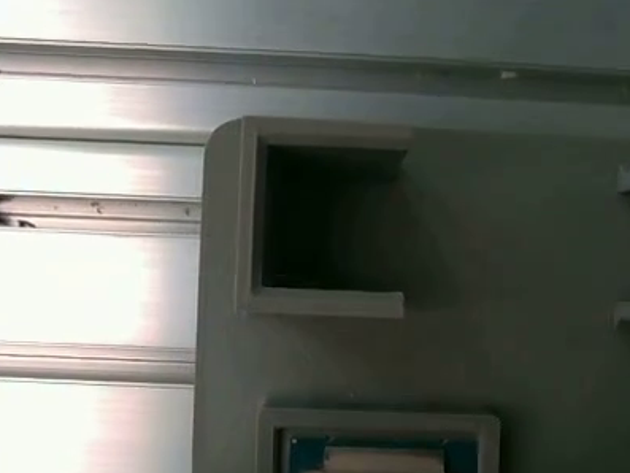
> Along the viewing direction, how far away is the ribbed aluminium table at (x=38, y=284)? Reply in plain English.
Relative to the camera, the ribbed aluminium table at (x=38, y=284) sits at a depth of 16.7 centimetres.
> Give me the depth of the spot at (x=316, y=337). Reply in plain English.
Along the camera's viewing axis, the spot at (x=316, y=337) is 15.8 centimetres out.
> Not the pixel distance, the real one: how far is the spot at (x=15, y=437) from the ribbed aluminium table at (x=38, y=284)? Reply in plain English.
A straight line from the spot at (x=15, y=437) to the ribbed aluminium table at (x=38, y=284) would be 4.1 centimetres long.
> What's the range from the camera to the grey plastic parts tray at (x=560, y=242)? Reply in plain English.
Seen from the camera, the grey plastic parts tray at (x=560, y=242) lies at a depth of 15.9 centimetres.
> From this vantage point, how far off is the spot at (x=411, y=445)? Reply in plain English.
The spot at (x=411, y=445) has a depth from the camera of 14.5 centimetres.
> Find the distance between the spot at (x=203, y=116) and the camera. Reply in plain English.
The scene depth at the spot at (x=203, y=116) is 17.0 centimetres.
